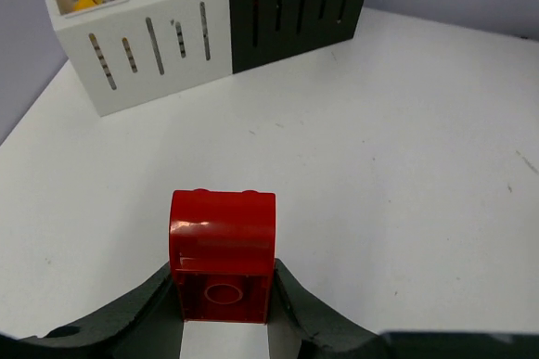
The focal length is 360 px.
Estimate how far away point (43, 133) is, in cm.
46.2
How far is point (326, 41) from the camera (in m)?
0.511
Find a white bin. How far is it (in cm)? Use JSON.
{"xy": [139, 47], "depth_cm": 41.0}
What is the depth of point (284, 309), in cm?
9.3
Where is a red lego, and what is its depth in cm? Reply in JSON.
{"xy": [221, 247], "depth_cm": 11.3}
